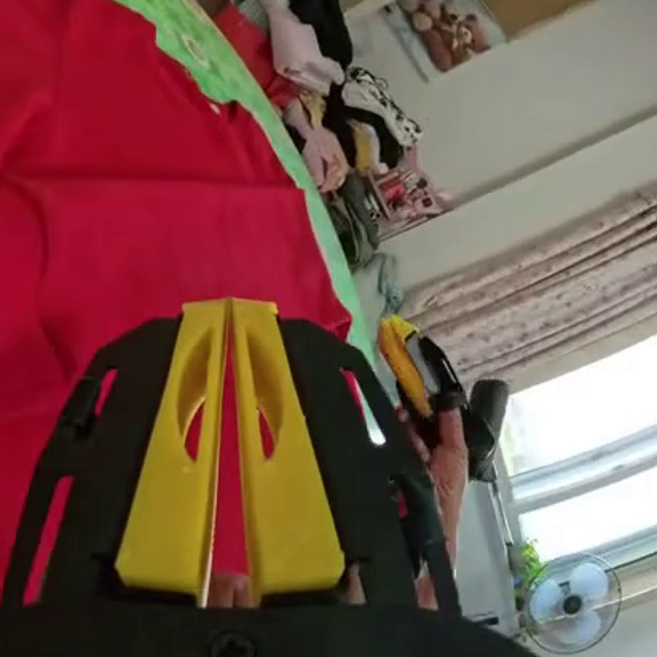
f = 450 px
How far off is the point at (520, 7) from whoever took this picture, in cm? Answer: 231.8 cm
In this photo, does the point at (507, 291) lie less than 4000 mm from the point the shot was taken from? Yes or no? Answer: yes
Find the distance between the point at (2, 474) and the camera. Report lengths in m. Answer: 0.186 m
